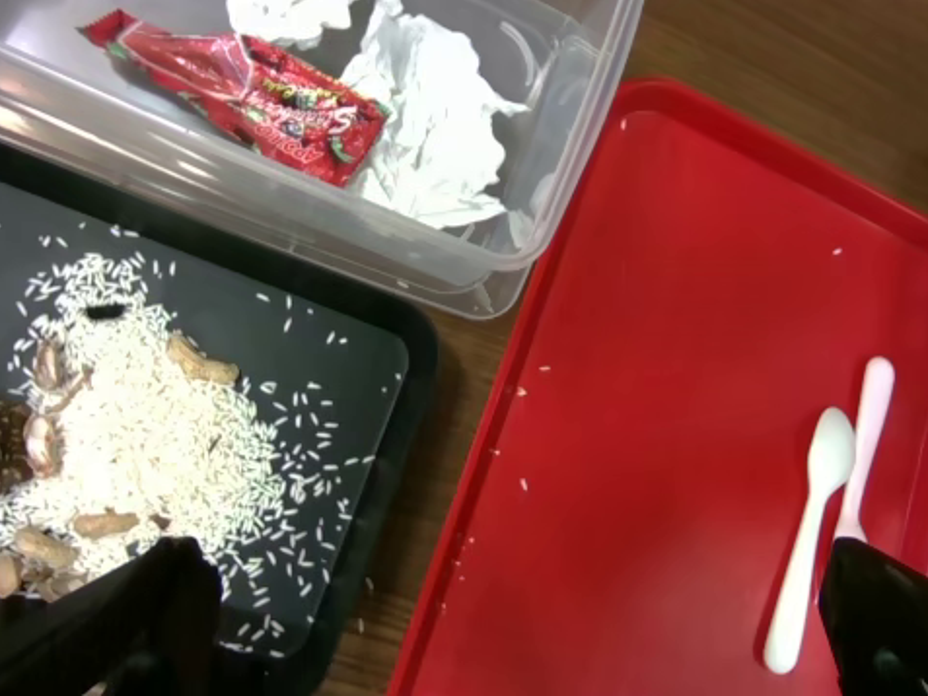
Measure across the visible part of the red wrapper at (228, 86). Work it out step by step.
Real span ≈ 4.5 cm
Opposite edges: (210, 120), (254, 40)
Span in pixels = sqrt((254 - 210)^2 + (120 - 40)^2) = 91 px
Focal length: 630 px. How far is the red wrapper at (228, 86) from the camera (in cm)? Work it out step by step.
Distance = focal length * real span / span in pixels = 630 * 4.5 / 91 = 31.2 cm
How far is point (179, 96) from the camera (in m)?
0.292
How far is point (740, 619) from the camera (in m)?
0.360
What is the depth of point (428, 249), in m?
0.258
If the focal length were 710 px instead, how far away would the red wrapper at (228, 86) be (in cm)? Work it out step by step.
Distance = focal length * real span / span in pixels = 710 * 4.5 / 91 = 35.1 cm
